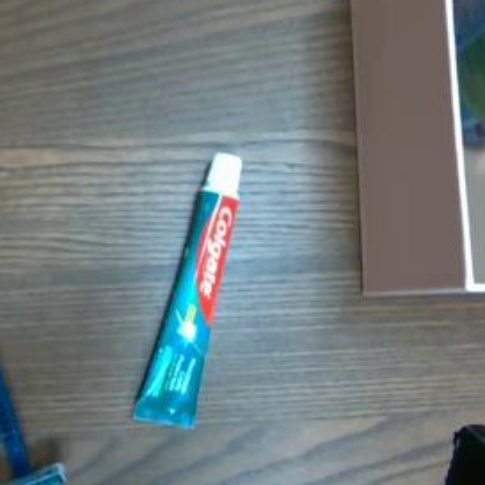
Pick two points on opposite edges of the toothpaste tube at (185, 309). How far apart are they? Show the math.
Actual size: about 14.6 cm
Edge pixels: (162, 424), (218, 152)
Apparent size = sqrt((218 - 162)^2 + (424 - 152)^2) = 278 px
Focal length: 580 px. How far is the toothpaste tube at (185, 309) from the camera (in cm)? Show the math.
Depth = focal length * actual size / apparent size = 580 * 14.6 / 278 = 30.5 cm
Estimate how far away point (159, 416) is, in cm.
30.1
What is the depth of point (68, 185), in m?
0.32
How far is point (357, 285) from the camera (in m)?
0.33
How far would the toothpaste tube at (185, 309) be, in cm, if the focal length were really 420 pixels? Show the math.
Depth = focal length * actual size / apparent size = 420 * 14.6 / 278 = 22.1 cm
